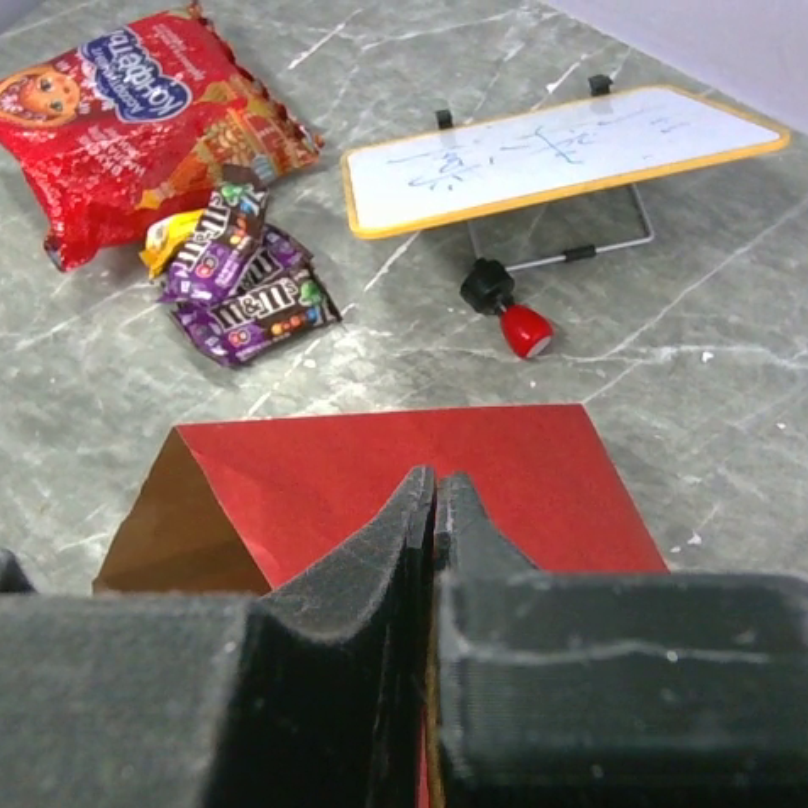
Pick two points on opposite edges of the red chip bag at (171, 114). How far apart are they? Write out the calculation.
True size ≈ 20.3 cm
Opposite edges: (27, 179), (253, 78)
Size in the image = √((253 - 27)² + (179 - 78)²) = 248 px
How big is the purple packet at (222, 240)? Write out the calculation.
True size ≈ 10.7 cm
Opposite edges: (189, 300), (259, 177)
Size in the image = √((259 - 189)² + (300 - 177)²) = 142 px
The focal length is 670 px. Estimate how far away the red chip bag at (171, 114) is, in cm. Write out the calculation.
Distance = focal length · true size / size in the image = 670 · 20.3 / 248 = 54.8 cm
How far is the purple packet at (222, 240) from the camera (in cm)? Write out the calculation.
Distance = focal length · true size / size in the image = 670 · 10.7 / 142 = 50.5 cm
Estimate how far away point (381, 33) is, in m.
0.667
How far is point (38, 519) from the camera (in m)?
0.490
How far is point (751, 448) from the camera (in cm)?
50.0
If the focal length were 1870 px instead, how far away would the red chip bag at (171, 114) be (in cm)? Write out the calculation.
Distance = focal length · true size / size in the image = 1870 · 20.3 / 248 = 153.1 cm
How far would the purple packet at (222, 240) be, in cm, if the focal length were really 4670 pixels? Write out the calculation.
Distance = focal length · true size / size in the image = 4670 · 10.7 / 142 = 351.9 cm
